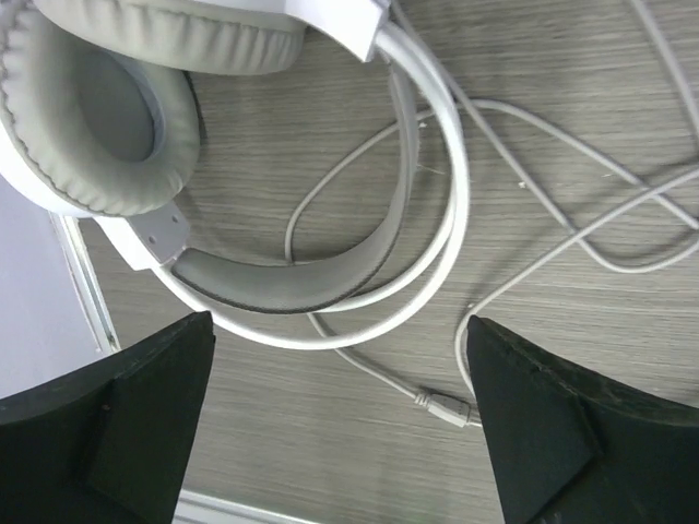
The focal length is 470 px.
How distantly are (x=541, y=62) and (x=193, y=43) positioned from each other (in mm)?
142

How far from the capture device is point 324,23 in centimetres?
16.8

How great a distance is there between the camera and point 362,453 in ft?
1.13

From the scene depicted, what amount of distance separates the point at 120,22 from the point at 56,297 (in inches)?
13.38

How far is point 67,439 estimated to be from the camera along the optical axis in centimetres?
6.9

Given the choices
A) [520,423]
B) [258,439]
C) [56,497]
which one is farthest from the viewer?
[258,439]

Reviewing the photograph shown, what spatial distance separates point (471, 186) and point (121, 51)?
16.0 cm

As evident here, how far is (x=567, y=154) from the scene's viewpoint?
21.4cm

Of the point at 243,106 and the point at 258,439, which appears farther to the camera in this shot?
the point at 258,439

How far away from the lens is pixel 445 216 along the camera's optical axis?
22.8 cm

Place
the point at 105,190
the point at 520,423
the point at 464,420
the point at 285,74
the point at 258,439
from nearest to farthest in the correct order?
the point at 520,423 < the point at 105,190 < the point at 285,74 < the point at 464,420 < the point at 258,439

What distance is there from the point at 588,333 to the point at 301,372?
181 millimetres

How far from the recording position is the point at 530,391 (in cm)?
9.5

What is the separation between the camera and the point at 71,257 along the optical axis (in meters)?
0.38

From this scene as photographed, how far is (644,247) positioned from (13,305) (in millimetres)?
441

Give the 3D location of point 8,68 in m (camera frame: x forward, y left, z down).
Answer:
(0.169, 0.124, -0.070)

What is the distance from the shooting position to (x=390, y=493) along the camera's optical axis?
354mm

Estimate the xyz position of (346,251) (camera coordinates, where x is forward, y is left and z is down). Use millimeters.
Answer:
(265, 2, -6)

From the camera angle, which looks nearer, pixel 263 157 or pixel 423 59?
pixel 423 59

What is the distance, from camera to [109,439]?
79 millimetres

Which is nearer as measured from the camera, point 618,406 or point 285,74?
point 618,406

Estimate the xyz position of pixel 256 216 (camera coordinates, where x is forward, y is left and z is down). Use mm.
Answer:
(281, 55, -27)

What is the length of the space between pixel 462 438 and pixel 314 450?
4.60 inches
